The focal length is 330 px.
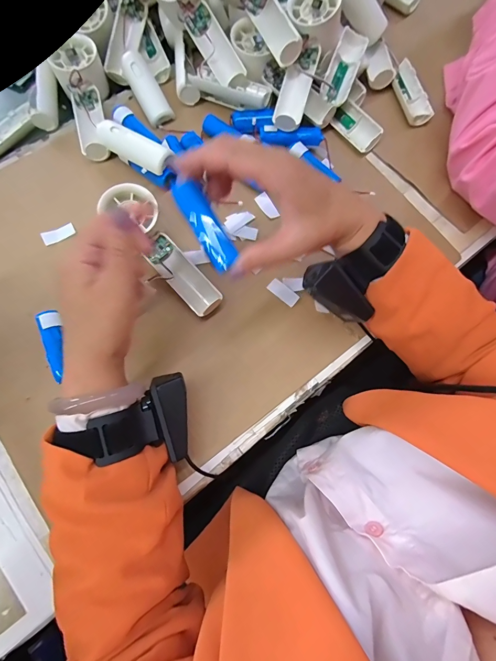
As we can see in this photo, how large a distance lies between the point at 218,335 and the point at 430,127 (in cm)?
38.1

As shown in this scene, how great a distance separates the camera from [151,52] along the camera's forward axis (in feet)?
1.423

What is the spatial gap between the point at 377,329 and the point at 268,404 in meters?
0.132

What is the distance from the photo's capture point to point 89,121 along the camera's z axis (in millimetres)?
389

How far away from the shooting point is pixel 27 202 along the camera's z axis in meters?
0.378

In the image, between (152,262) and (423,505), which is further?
(152,262)

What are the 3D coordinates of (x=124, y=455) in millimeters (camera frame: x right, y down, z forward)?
(-91, 92, 241)

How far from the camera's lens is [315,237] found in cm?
25.2

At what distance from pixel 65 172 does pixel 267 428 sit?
1.228 feet

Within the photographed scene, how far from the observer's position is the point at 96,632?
21.4 centimetres

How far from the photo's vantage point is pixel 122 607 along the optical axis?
0.223m

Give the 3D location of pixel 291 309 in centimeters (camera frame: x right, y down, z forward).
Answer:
(4.7, -2.3, 35.7)

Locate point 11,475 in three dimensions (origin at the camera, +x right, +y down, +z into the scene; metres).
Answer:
(-0.224, 0.138, 0.311)

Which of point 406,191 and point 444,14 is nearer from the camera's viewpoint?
point 406,191

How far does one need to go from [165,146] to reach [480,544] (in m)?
0.439

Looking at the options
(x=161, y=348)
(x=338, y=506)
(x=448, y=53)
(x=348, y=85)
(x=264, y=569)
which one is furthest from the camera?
(x=448, y=53)

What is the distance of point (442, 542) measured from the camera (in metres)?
0.197

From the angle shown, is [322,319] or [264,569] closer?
[264,569]

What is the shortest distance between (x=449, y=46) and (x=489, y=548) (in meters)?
0.594

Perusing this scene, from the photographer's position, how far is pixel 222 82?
0.385 m

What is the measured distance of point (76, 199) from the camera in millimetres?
382

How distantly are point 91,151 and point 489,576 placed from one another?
1.622 feet

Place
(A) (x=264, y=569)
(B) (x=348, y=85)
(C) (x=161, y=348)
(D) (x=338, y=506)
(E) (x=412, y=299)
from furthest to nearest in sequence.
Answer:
(B) (x=348, y=85) > (C) (x=161, y=348) > (E) (x=412, y=299) > (D) (x=338, y=506) > (A) (x=264, y=569)
